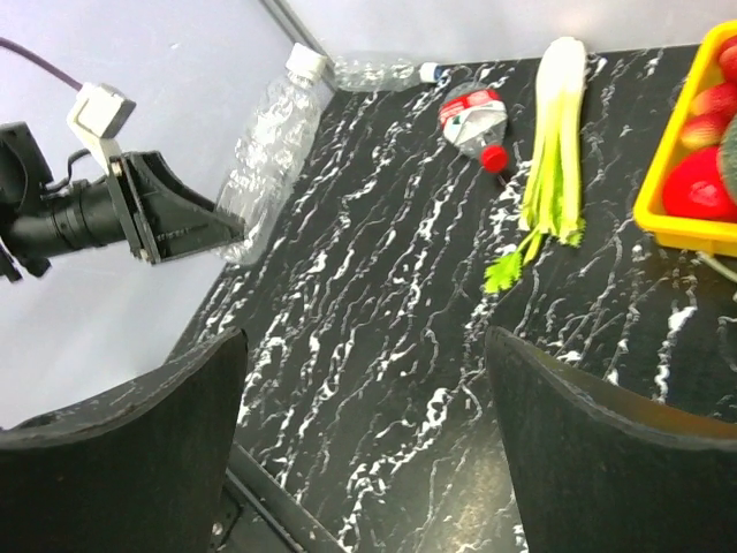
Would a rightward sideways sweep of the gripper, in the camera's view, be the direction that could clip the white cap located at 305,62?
no
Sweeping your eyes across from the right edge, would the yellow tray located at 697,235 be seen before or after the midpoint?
before
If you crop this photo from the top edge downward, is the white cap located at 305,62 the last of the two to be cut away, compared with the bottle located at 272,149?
no
